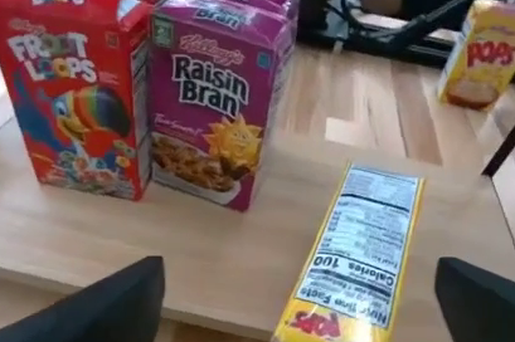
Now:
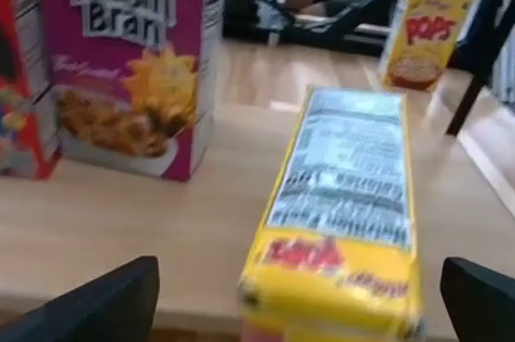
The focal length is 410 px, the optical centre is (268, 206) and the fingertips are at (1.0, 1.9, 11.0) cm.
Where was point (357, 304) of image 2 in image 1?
out of view
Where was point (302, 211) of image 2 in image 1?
[321, 290]
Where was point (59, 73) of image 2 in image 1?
[156, 125]
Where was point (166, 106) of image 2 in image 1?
[235, 158]
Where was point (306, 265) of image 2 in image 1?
[317, 331]
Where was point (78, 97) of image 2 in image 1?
[169, 142]
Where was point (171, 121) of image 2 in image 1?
[238, 169]
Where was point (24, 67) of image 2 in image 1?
[134, 127]
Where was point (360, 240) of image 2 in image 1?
[355, 317]
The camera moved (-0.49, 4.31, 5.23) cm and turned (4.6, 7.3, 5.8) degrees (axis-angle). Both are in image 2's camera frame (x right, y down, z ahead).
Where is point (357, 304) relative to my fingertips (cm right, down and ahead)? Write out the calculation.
In image 1: out of view, so can't triangulate
Estimated depth ~ 8.7 cm
Right of the camera = (x - centre x) * depth / focal length = (357 - 268) * 8.7 / 410 = 1.9 cm
Down from the camera = (y - centre y) * depth / focal length = (304 - 206) * 8.7 / 410 = 2.1 cm
From the fingertips = (right, down, depth) - fingertips = (1.9, 2.1, 8.7) - (1.0, 1.9, 11.0) = (0.9, 0.2, -2.3) cm
Between the fingers? yes
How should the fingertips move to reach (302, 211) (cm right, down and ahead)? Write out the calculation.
In image 1: (321, 290)
Lens distortion: small
Without the rotation = (321, 290) rotated by (-4.6, -7.3, -5.8) degrees = (279, 321)
Disparity in y = 321 - 211 = 110 px
Pixels from centre = 321 - 206 = 115 px
Depth = (focal length * move down - pixels from centre * move ahead) / disparity = (410 * 4.31 - 115 * 5.23) / 110 = (1767.1 - 601.45) / 110 = 1165.65 / 110 = 10.6 cm
Right of the camera = (x - centre x) * depth / focal length = (302 - 268) * 10.6 / 410 = 0.9 cm
Down from the camera = (y - centre y) * depth / focal length = (211 - 206) * 10.6 / 410 = 0.1 cm
From the fingertips = (right, down, depth) - fingertips = (0.9, 0.1, 10.6) - (1.0, 1.9, 11.0) = (-0.1, -1.8, -0.4) cm
Between the fingers? maybe
